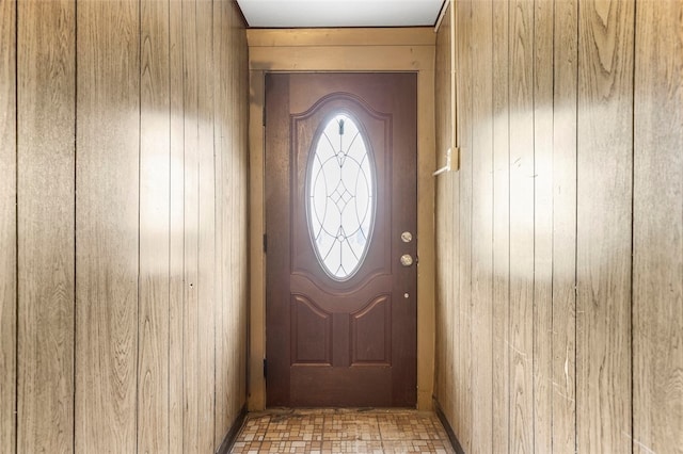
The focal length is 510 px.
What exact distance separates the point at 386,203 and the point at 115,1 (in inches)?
83.1

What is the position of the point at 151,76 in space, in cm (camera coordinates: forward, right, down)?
(164, -62, -49)

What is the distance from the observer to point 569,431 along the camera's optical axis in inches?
50.8

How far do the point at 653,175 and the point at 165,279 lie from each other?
1479 millimetres

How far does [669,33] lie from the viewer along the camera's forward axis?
0.89m

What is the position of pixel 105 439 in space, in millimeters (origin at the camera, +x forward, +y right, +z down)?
(1339, -624, 562)

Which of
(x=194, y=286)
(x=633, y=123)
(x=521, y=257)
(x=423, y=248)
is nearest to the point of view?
(x=633, y=123)

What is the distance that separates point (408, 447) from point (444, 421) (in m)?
0.33

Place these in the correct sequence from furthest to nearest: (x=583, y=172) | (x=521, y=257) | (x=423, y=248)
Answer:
(x=423, y=248), (x=521, y=257), (x=583, y=172)

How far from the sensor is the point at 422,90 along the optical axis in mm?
3221

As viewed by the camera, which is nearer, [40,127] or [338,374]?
[40,127]

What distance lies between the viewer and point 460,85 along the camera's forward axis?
2494mm

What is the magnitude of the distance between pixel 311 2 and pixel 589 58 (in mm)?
2054

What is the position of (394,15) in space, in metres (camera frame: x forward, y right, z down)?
(3.04, 0.32, -1.27)

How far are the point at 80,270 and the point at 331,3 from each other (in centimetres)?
224

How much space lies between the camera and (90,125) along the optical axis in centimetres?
125

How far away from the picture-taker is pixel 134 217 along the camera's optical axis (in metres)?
1.50

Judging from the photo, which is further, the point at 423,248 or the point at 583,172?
the point at 423,248

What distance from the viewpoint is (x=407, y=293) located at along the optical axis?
3.25m

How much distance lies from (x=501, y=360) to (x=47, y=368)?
1.45m

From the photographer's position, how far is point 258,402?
3.22 m

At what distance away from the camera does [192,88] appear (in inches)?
81.0

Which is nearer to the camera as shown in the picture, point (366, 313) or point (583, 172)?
point (583, 172)
